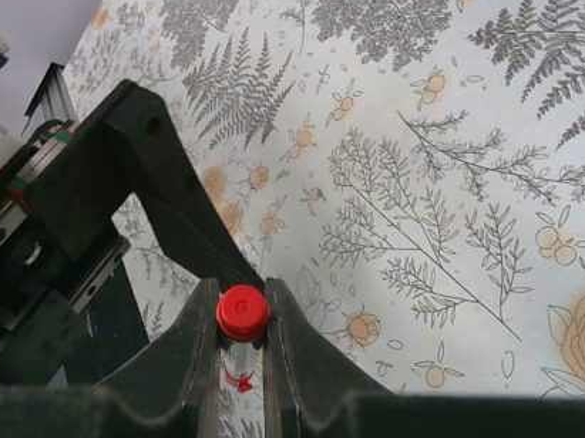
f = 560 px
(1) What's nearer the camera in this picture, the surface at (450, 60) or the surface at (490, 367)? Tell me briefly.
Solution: The surface at (490, 367) is nearer.
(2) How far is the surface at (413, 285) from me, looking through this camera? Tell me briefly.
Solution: I'd estimate 10.9 in.
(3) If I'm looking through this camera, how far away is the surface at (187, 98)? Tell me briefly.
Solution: About 19.3 in from the camera.
